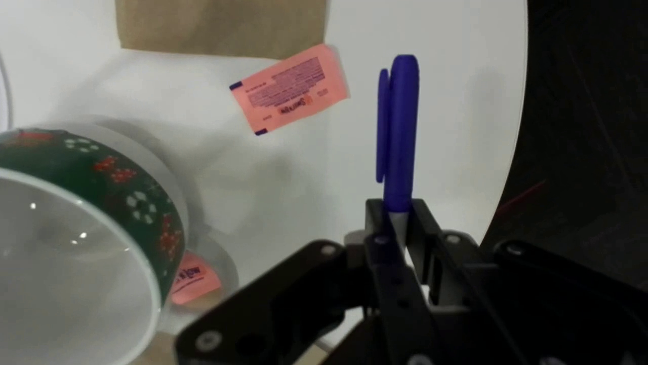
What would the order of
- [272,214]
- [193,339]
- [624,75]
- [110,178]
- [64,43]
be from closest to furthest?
[193,339]
[110,178]
[64,43]
[272,214]
[624,75]

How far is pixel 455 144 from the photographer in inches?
9.53

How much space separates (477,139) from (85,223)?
253 mm

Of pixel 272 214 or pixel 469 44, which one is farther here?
pixel 272 214

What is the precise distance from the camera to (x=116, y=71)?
0.207 metres

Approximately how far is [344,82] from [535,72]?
991 millimetres

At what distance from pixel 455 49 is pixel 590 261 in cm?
138.9

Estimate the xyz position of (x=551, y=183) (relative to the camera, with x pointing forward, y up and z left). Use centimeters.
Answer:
(115.1, 0.0, -69.3)

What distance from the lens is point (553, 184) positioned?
1151 millimetres

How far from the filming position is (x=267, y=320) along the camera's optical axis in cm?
9.0

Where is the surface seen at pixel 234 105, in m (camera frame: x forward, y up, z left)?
(0.220, 0.046, 0.055)

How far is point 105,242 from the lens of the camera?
23.7 cm

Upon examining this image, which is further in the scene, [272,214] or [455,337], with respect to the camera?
[272,214]

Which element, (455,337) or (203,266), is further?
(203,266)

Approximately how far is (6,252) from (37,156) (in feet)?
0.333

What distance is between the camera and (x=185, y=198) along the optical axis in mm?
244

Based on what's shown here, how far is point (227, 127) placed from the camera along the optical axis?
0.225m

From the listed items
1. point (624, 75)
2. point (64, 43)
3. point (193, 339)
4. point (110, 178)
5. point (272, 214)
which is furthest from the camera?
point (624, 75)

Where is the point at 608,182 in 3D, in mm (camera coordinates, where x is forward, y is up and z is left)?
(1155, 5, -873)

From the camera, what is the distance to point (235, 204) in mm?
248

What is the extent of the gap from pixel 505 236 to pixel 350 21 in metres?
1.196

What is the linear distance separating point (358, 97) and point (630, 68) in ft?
3.793

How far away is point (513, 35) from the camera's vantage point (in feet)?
0.706
